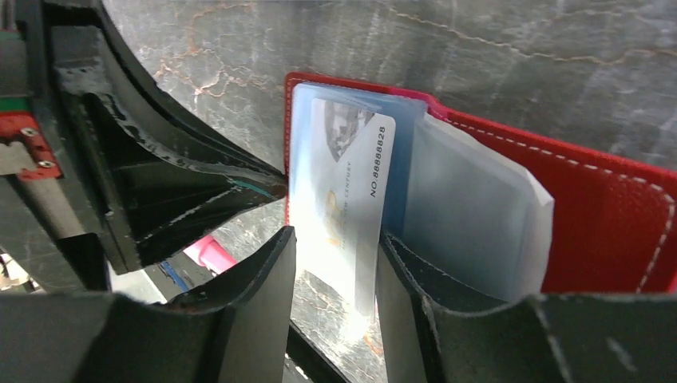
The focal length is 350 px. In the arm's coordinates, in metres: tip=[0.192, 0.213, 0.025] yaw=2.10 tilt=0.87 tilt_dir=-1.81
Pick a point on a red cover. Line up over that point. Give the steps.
Red cover: at (614, 235)
Going straight down, the gripper lands at: (340, 229)
Offset right in the image ~ 0.093 m
Offset up in the image ~ 0.022 m
Image right, in the arm's axes = (cos(yaw), sin(yaw)) = (cos(2.10), sin(2.10)) = (-0.505, 0.863)
Image up, in the arm's axes = (-sin(yaw), cos(yaw)) = (-0.863, -0.505)
Move = offset right * image right + offset up * image up = 0.093 * (-0.505, 0.863) + 0.022 * (-0.863, -0.505) = (-0.066, 0.069) m
Target = tip + move = (0.192, 0.213) + (-0.066, 0.069) = (0.126, 0.282) m
Length of the move = sqrt((-0.066)**2 + 0.069**2) = 0.095 m
Lined up before the move (within 0.02 m)? 0.095 >= 0.02, so no
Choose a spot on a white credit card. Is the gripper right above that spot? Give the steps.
White credit card: at (339, 175)
Going straight down, the gripper lands at: (340, 229)
Offset right in the image ~ 0.001 m
Offset up in the image ~ 0.025 m
Image right, in the arm's axes = (cos(yaw), sin(yaw)) = (cos(2.10), sin(2.10)) = (-0.505, 0.863)
Image up, in the arm's axes = (-sin(yaw), cos(yaw)) = (-0.863, -0.505)
Move = offset right * image right + offset up * image up = 0.001 * (-0.505, 0.863) + 0.025 * (-0.863, -0.505) = (-0.022, -0.012) m
Target = tip + move = (0.192, 0.213) + (-0.022, -0.012) = (0.170, 0.201) m
Length of the move = sqrt((-0.022)**2 + (-0.012)**2) = 0.025 m
Lined up (within 0.02 m)? 0.025 >= 0.02, so no
